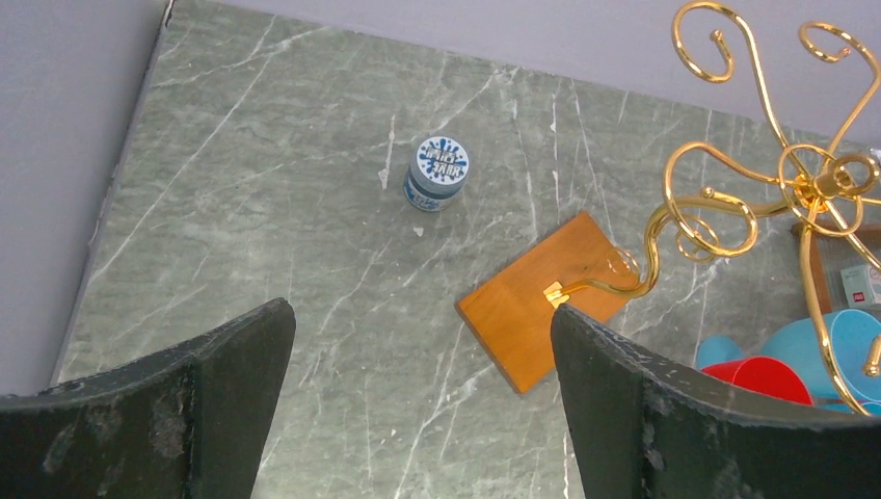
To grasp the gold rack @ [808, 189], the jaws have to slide right.
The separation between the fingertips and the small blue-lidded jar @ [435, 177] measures 34 centimetres.
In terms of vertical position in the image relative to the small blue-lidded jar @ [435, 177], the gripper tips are further down.
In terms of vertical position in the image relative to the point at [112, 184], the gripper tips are further down.
